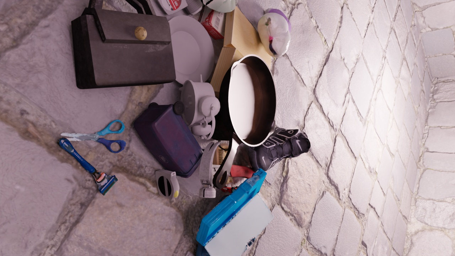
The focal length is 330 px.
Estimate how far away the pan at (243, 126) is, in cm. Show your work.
Opposite edges: (236, 61), (225, 185)
Actual span parallel to the image plane ≈ 30.4 cm
Span in pixels = √((236 - 225)² + (185 - 61)²) = 124 px
Distance from the camera = focal length · actual span / span in pixels = 330 · 30.4 / 124 = 80.9 cm
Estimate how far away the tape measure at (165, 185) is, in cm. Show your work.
Opposite edges: (167, 170), (167, 197)
Actual span parallel to the image plane ≈ 6.2 cm
Span in pixels = 197 - 170 = 27 px
Distance from the camera = focal length · actual span / span in pixels = 330 · 6.2 / 27 = 75.8 cm
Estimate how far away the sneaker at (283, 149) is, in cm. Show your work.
Opposite edges: (249, 161), (306, 135)
Actual span parallel to the image plane ≈ 18.9 cm
Span in pixels = √((306 - 249)² + (161 - 135)²) = 63 px
Distance from the camera = focal length · actual span / span in pixels = 330 · 18.9 / 63 = 99.0 cm
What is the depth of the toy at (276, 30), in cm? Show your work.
Opposite edges: (273, 8), (274, 57)
Actual span parallel to the image plane ≈ 14.9 cm
Span in pixels = √((274 - 273)² + (57 - 8)²) = 49 px
Distance from the camera = focal length · actual span / span in pixels = 330 · 14.9 / 49 = 100.3 cm
